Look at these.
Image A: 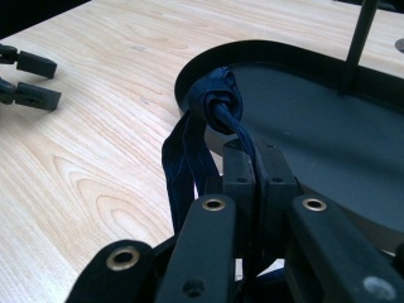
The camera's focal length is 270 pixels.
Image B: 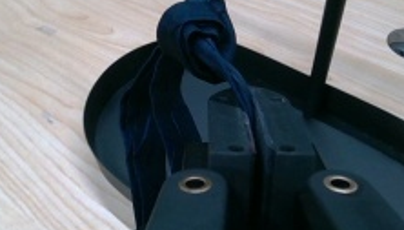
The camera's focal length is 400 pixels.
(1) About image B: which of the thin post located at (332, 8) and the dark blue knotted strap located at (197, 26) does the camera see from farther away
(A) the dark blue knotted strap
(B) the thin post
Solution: B
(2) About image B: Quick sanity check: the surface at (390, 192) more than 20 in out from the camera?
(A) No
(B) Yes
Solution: A
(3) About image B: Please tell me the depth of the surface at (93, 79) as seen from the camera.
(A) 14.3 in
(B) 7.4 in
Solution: A
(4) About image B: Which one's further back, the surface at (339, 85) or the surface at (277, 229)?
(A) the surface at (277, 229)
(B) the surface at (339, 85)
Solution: B
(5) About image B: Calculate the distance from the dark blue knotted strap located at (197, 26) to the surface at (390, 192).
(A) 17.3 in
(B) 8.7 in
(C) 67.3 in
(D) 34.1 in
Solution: B
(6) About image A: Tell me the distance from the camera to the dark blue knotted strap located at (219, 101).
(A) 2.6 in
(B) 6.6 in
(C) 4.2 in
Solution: C
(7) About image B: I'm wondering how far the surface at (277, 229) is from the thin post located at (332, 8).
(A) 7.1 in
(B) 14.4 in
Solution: A
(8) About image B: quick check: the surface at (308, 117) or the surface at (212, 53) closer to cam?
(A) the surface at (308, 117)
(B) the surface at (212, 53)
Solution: B
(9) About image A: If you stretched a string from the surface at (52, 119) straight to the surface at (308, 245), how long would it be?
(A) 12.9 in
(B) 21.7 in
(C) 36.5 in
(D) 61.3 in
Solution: A
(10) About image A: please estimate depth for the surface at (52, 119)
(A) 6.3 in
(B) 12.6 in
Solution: B
